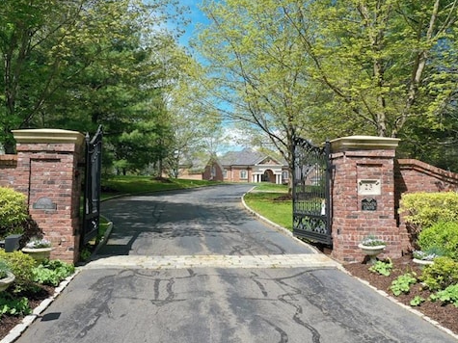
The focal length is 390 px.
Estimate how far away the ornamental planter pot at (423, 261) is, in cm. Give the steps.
Edge pixels: (412, 261), (433, 262)
Real span ≈ 34.5 cm
Span in pixels = √((433 − 412)² + (262 − 261)²) = 21 px
Distance = focal length × real span ÷ span in pixels = 390 × 34.5 ÷ 21 = 640.7 cm
